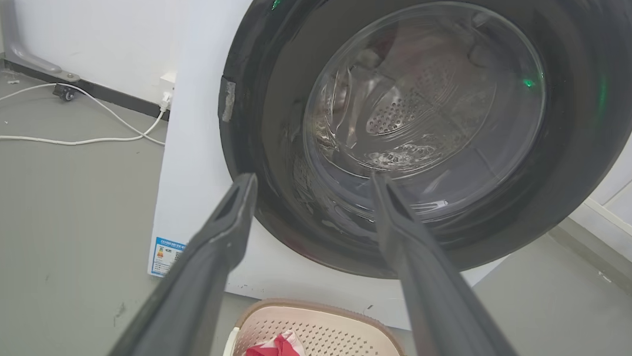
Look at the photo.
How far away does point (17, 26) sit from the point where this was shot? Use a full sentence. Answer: Point (17, 26) lies at roughly 82 cm from the camera.
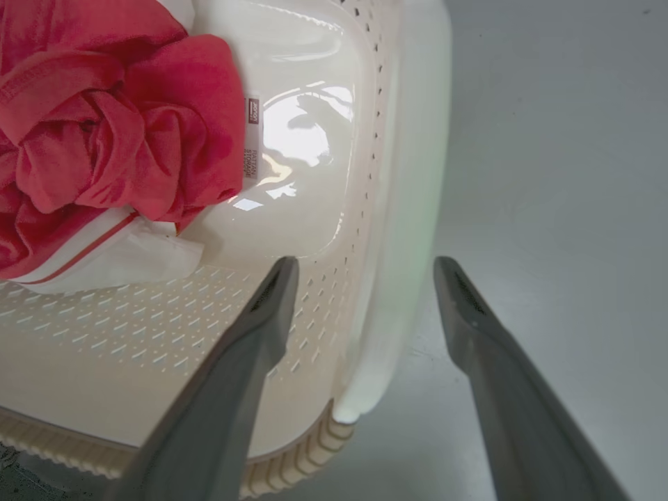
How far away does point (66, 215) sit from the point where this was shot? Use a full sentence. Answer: Point (66, 215) lies at roughly 21 cm from the camera.
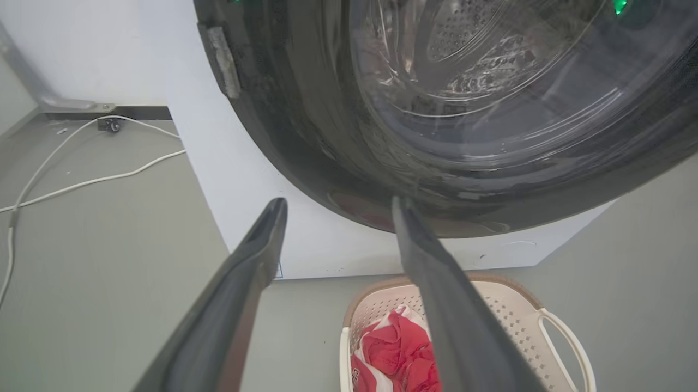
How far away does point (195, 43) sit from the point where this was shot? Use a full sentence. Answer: Point (195, 43) lies at roughly 20 cm from the camera.
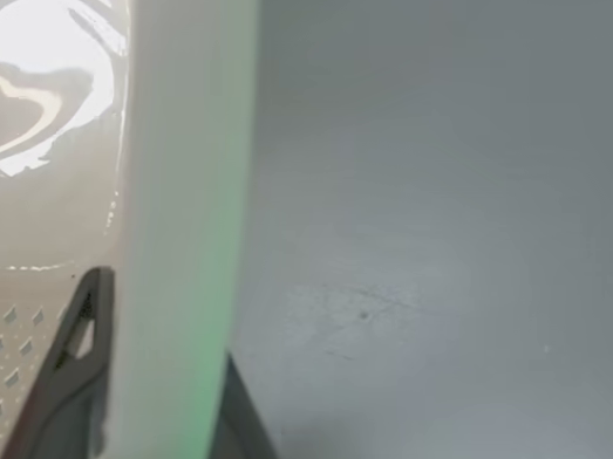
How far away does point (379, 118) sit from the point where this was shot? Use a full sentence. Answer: Point (379, 118) lies at roughly 28 cm from the camera.
